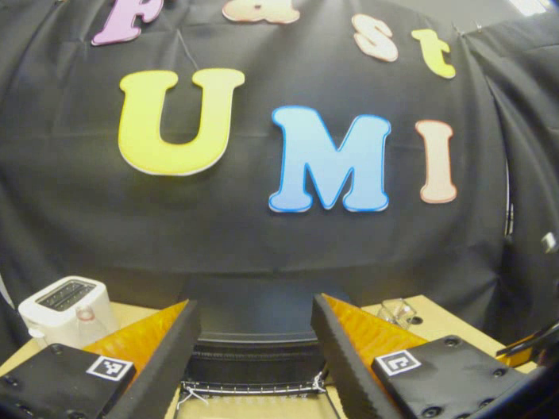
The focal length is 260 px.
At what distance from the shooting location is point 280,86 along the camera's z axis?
0.635 meters

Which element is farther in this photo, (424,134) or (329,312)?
(424,134)

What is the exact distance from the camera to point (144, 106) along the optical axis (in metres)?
0.561

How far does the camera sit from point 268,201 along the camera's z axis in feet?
2.173

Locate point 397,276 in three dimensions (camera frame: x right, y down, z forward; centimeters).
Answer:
(39.9, 26.0, 76.4)

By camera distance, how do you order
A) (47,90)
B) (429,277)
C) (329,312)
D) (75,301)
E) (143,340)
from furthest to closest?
(429,277), (47,90), (75,301), (329,312), (143,340)

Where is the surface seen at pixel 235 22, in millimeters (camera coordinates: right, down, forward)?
(-116, -658, 579)

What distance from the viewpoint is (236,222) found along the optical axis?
65.0cm

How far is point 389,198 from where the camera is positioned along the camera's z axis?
28.55 inches

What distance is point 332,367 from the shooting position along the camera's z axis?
0.320 ft

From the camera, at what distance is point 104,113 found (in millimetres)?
538

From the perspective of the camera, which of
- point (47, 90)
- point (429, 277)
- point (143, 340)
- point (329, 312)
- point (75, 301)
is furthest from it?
point (429, 277)

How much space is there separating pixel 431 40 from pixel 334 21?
0.497 metres

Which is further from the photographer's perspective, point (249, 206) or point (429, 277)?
point (429, 277)

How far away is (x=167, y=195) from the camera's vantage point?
0.603 m

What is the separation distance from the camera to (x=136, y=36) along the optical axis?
52.8 centimetres

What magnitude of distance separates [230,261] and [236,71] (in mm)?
595

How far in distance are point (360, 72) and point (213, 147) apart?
54.2 centimetres

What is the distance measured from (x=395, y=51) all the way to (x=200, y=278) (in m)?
1.044

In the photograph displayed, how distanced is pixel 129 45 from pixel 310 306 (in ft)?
3.082

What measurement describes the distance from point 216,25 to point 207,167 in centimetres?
52.4

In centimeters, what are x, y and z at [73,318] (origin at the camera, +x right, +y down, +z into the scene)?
(-37.3, 25.2, 31.8)
